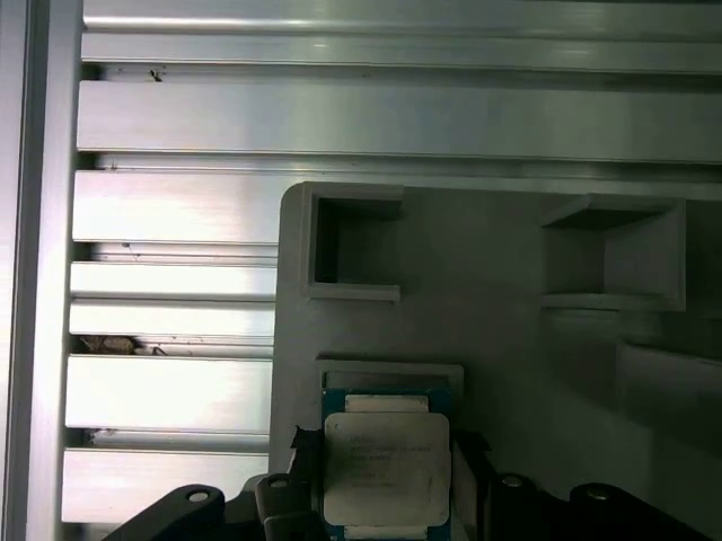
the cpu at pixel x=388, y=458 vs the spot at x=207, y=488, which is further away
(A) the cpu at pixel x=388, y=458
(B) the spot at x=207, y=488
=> (A) the cpu at pixel x=388, y=458
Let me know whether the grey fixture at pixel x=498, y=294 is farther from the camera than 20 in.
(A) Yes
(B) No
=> (B) No
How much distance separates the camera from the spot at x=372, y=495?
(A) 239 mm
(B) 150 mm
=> (B) 150 mm
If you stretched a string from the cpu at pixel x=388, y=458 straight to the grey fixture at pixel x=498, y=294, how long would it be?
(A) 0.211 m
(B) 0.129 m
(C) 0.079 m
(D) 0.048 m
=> (C) 0.079 m
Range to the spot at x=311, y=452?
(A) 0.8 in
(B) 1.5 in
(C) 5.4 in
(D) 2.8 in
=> (C) 5.4 in
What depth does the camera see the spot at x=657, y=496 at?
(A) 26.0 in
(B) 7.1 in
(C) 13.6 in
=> (B) 7.1 in
